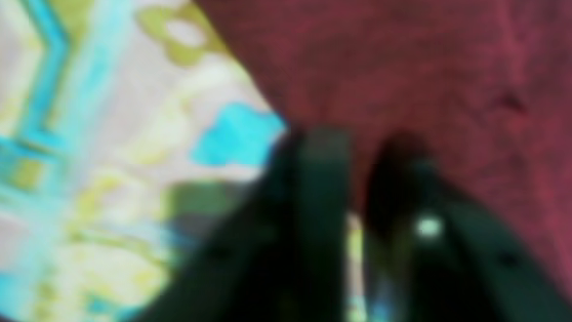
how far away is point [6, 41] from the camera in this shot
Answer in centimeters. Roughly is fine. around 12cm
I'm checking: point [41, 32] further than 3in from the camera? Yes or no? yes
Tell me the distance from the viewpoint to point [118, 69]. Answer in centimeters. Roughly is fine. around 12cm
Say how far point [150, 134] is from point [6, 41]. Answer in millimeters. around 32mm
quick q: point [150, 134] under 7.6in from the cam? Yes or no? yes
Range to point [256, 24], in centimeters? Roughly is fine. around 11cm
